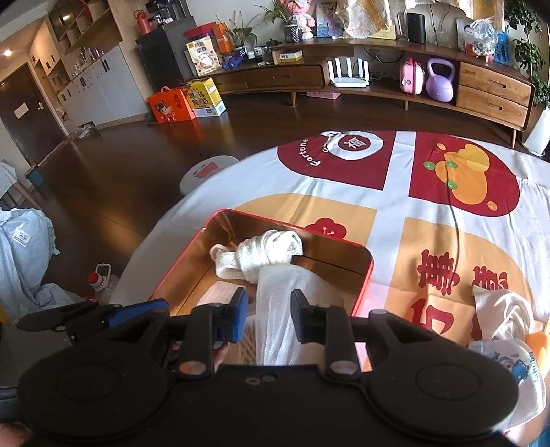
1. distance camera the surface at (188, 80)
1.810 m.
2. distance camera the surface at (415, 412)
0.037 m.
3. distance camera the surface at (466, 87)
0.940 m.
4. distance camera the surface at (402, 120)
1.330 m.
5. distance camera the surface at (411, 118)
1.321 m.
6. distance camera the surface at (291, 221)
0.346 m.
